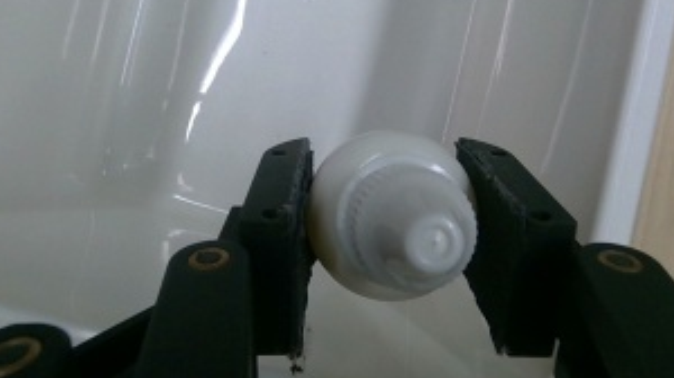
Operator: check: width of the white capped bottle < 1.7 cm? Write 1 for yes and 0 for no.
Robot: 0
